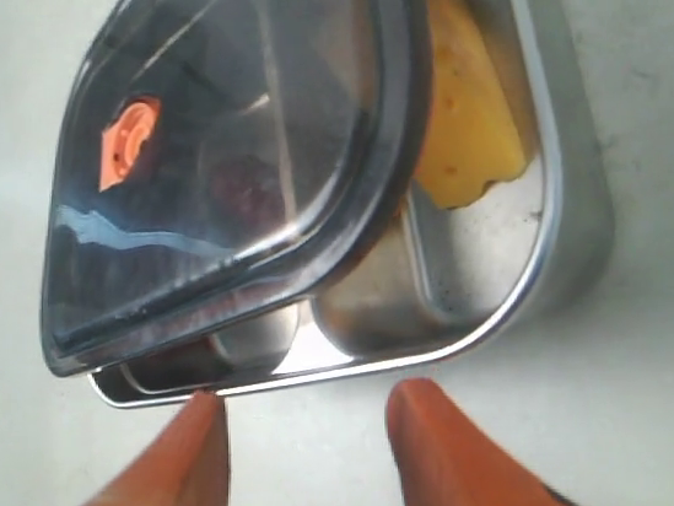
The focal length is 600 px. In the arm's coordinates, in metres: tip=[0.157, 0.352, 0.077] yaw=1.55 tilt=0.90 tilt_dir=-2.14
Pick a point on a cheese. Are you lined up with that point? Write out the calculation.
Cheese: pixel (468, 116)
Going straight down, the gripper lands at: (530, 398)
Gap right in the image ≈ -0.008 m
Gap up in the image ≈ 0.083 m
Image right, in the arm's axes = (cos(yaw), sin(yaw)) = (cos(1.55), sin(1.55)) = (0.021, 1.000)
Image up, in the arm's axes = (-sin(yaw), cos(yaw)) = (-1.000, 0.021)
Move = gap right * image right + gap up * image up = -0.008 * (0.021, 1.000) + 0.083 * (-1.000, 0.021) = (-0.083, -0.006) m
New position = tip + move = (0.157, 0.352) + (-0.083, -0.006) = (0.074, 0.346) m
Distance to move = sqrt((-0.083)^2 + (-0.006)^2) = 0.083 m
Lined up (within 0.02 m)? 0.083 >= 0.02, so no
